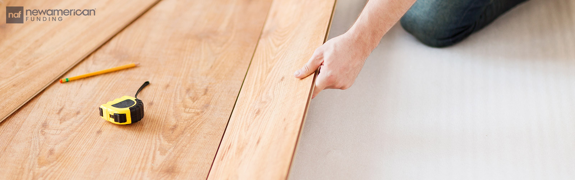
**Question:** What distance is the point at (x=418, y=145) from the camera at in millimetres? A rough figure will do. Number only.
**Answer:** 1023

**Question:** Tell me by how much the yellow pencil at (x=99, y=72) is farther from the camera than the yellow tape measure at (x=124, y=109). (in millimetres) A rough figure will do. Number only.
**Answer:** 132

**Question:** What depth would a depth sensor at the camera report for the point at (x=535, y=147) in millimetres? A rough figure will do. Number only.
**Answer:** 1037

